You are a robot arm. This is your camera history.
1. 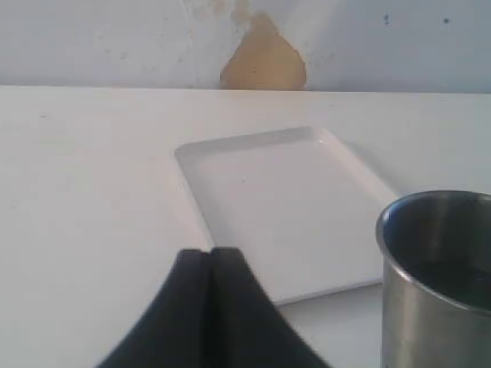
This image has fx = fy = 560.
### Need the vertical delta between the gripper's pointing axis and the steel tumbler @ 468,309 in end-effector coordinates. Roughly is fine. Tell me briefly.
7cm down in the tool frame.

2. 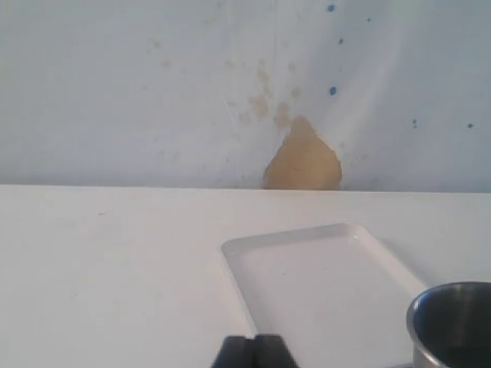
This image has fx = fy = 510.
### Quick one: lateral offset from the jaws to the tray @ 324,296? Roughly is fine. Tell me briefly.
For the tray @ 324,296: 8cm to the right.

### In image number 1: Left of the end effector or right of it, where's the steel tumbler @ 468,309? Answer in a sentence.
It's right for the steel tumbler @ 468,309.

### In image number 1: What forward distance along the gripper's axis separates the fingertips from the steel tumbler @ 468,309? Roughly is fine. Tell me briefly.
Roughly 8cm.

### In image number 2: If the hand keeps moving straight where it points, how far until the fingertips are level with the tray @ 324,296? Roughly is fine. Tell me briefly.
Roughly 35cm ahead of the tips.

